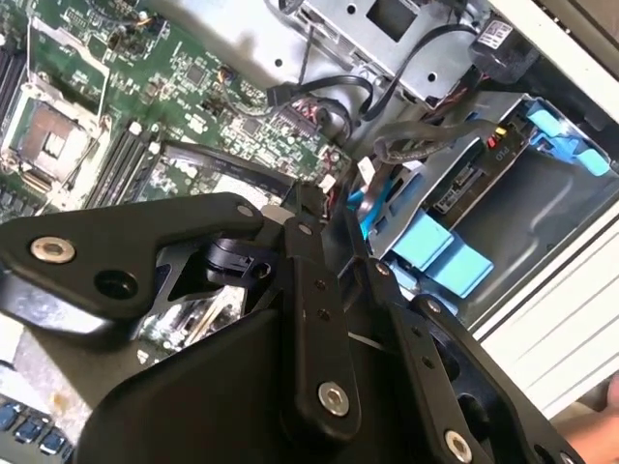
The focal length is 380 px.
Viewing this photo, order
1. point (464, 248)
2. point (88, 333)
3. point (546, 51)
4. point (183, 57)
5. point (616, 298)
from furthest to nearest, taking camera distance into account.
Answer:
point (616, 298), point (183, 57), point (464, 248), point (546, 51), point (88, 333)

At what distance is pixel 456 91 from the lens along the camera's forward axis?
231 mm

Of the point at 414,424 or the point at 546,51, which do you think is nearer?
the point at 414,424

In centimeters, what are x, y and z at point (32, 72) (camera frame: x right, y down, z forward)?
(-21.8, -12.6, 30.0)

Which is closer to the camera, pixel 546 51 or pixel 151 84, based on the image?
pixel 546 51

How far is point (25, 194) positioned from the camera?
1.130 feet

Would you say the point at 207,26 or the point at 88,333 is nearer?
the point at 88,333

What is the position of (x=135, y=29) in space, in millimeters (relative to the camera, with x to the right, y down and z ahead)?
(-133, -156, 293)

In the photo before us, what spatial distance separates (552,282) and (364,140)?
24.3 centimetres

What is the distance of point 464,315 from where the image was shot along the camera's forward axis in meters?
0.228

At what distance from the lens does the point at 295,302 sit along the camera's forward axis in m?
0.083

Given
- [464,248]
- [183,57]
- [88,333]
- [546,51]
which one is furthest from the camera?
[183,57]

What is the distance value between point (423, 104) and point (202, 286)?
198 mm

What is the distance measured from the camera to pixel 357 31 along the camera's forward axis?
0.219 metres

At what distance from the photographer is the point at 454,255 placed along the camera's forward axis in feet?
0.687

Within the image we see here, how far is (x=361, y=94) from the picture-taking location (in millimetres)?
312

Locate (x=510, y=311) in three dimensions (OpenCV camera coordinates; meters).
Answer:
(0.109, 0.044, 0.205)

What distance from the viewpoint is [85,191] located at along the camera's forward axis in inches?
13.34

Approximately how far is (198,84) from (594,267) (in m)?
0.407

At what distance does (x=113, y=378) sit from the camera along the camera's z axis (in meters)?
0.063

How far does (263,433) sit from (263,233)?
59mm

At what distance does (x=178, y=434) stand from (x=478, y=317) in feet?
0.660

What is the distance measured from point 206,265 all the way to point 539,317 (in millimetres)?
409
